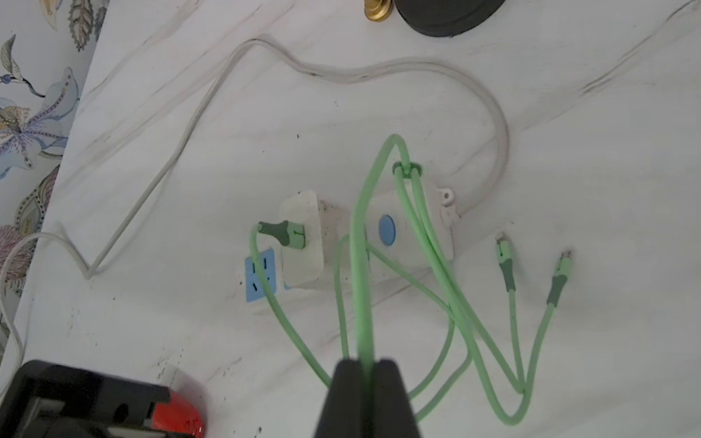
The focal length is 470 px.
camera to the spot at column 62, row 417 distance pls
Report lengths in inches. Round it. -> 6 in
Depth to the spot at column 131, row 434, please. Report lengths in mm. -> 164 mm
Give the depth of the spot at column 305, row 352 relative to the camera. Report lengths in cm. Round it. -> 39 cm
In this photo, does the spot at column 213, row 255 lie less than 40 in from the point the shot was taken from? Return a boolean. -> True
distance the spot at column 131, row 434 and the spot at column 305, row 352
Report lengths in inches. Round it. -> 9 in
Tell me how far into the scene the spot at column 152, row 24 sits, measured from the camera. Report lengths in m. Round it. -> 0.65 m
